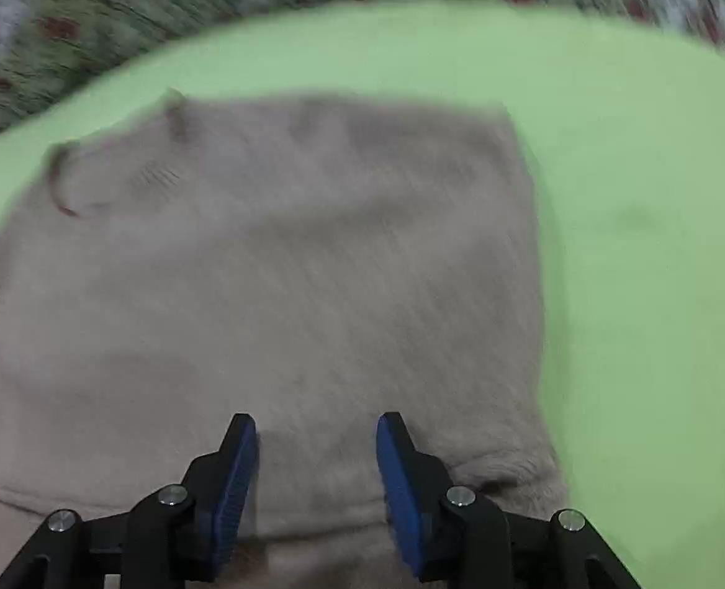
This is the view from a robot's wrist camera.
Q1. How far into the scene is the surface at (379, 549), counting from the camera? Report lengths in cm. Tell me briefly.
A1. 10.3 cm from the camera.

Q2. Is the surface at (272, 571) set back farther from the camera than the surface at (210, 80)?
A2. no

Q3. How much further away from here is the surface at (144, 247) than the surface at (587, 528)? Report lengths in cm. Answer in a sentence.
A3. The gap is 11.9 cm.

